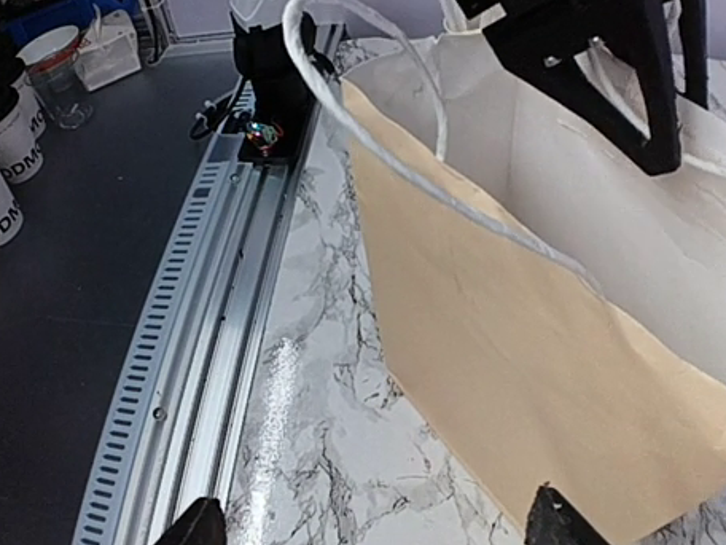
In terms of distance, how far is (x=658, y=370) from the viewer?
0.453 feet

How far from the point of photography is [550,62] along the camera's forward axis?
18.3 centimetres

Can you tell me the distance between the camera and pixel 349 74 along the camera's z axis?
21.7 centimetres

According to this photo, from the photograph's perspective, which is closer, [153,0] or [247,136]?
[247,136]

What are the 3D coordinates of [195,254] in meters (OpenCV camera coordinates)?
(-0.168, -0.018, 0.533)

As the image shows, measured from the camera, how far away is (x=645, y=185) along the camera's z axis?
238 mm

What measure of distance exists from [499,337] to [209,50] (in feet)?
2.405

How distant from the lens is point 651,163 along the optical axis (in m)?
0.191

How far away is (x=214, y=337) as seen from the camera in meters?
0.473

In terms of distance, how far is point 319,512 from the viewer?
0.373m

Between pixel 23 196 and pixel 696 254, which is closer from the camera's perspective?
pixel 696 254

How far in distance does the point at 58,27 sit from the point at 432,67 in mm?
842

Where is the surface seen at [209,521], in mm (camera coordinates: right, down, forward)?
(-27, 43, 86)

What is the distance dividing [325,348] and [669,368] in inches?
13.48

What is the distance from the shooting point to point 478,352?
0.805 feet

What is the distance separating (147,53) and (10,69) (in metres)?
0.232

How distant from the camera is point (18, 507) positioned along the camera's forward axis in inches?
15.10

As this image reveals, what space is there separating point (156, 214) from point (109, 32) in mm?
373

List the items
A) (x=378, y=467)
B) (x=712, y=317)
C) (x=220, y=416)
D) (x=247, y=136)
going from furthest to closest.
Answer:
(x=247, y=136)
(x=220, y=416)
(x=378, y=467)
(x=712, y=317)

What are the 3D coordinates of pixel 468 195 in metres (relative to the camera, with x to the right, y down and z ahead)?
(0.035, -0.026, 0.180)

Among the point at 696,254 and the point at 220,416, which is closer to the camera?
the point at 696,254

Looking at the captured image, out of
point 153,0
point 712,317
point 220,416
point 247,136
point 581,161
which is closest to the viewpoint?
point 712,317

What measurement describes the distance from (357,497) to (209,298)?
230 millimetres
